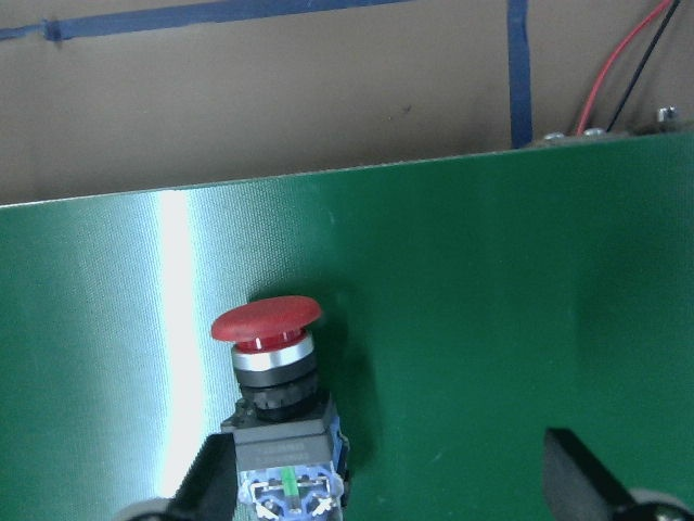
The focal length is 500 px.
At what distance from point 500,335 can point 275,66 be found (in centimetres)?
17.1

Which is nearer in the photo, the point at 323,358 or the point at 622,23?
the point at 323,358

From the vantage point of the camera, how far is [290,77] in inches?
10.09

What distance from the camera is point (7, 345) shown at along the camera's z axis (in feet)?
0.680

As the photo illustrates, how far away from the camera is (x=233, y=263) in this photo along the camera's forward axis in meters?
0.196

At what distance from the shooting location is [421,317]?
19.2cm

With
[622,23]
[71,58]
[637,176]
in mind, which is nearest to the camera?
[637,176]

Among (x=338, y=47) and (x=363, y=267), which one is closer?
(x=363, y=267)

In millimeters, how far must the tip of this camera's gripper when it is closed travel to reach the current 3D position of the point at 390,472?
47

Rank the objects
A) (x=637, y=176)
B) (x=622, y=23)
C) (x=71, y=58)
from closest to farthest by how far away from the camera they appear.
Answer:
(x=637, y=176)
(x=622, y=23)
(x=71, y=58)

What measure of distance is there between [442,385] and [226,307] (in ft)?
0.294

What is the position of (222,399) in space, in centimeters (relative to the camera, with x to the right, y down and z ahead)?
(-5.1, 5.6, 20.2)

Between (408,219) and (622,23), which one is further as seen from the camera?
(622,23)

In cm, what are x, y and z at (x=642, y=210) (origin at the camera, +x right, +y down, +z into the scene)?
(10.6, -1.8, 18.1)

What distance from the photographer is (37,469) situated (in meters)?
0.212

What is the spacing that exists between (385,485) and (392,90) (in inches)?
7.17

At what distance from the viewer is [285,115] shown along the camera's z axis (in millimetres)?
258

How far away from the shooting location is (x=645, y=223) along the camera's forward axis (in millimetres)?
182

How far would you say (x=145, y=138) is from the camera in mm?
265

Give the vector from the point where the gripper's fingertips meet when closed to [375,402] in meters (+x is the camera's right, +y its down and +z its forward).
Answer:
(-0.001, -0.002, 0.037)

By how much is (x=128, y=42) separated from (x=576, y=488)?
0.277 m

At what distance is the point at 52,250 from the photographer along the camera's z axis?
7.91 inches

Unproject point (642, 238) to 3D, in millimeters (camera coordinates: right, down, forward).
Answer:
(106, -8, 183)

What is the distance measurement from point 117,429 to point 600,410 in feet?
0.627

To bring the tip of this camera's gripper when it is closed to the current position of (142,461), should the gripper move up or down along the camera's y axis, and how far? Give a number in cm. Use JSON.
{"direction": "down", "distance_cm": 2.5}

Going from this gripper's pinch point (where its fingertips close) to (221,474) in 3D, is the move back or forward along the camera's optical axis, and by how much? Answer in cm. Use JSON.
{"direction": "back", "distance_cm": 2.9}
